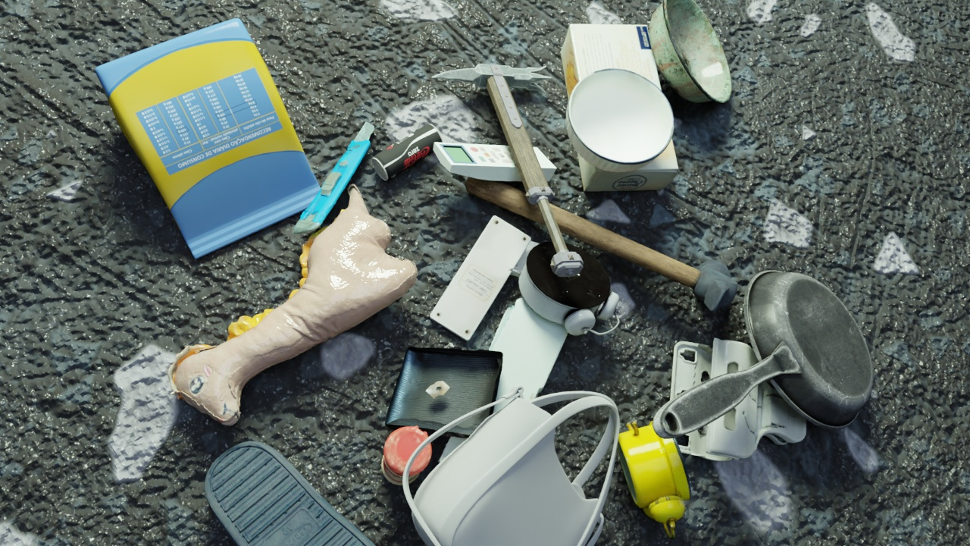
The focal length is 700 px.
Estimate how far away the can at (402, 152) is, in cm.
80.1
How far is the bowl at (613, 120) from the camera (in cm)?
77.0
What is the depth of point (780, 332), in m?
0.69
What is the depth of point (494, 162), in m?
0.78
